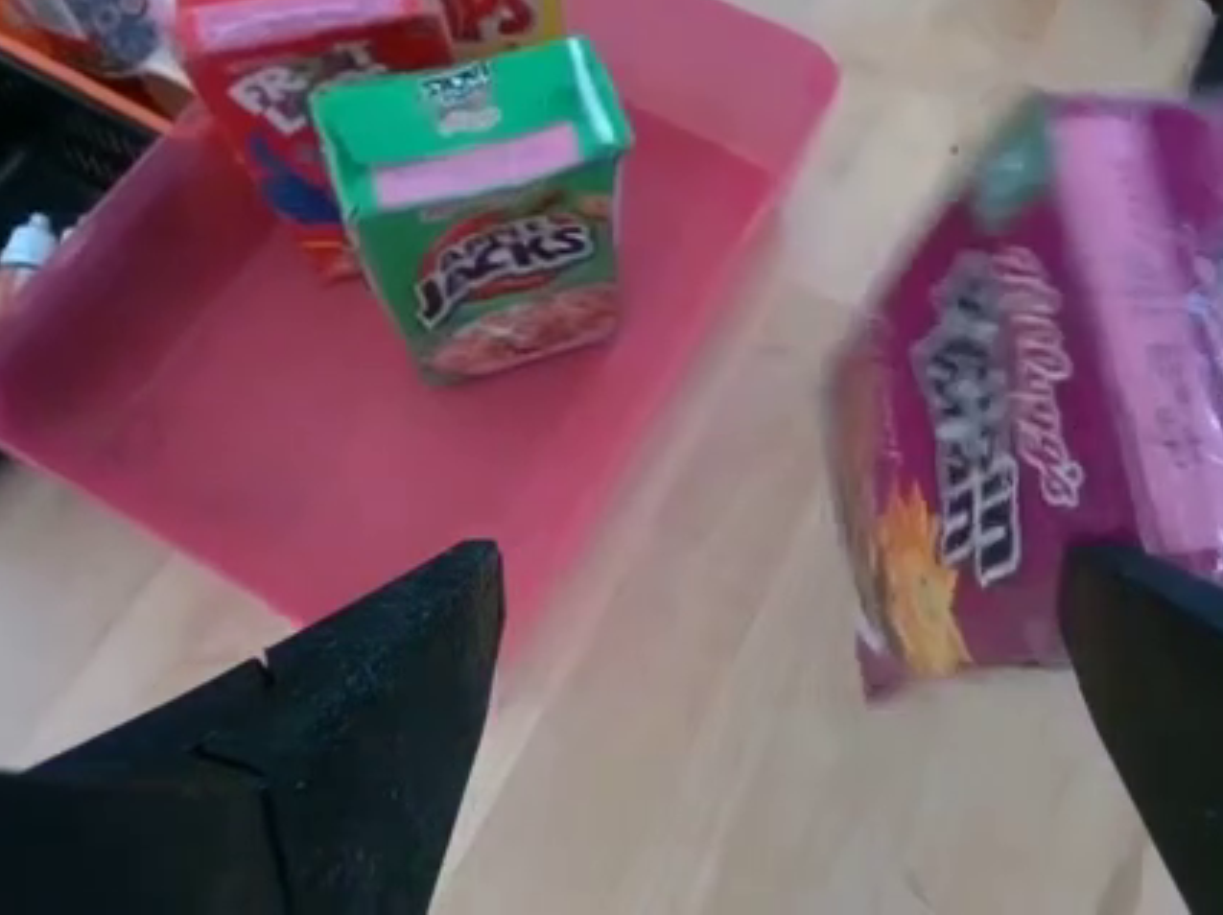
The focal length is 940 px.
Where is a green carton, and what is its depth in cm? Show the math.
Pixel: (473, 151)
Endpoints: (356, 245), (616, 170)
Size in the image = sqrt((616 - 356)^2 + (245 - 170)^2) = 271 px
Physical size ≈ 7.2 cm
Distance from the camera = focal length * physical size / size in the image = 940 * 7.2 / 271 = 25.0 cm
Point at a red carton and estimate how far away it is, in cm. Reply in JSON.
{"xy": [294, 10], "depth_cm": 24.8}
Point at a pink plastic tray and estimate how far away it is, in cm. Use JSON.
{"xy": [199, 381], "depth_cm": 34.1}
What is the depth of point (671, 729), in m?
0.308
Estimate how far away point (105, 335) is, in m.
0.313
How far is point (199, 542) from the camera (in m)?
0.321
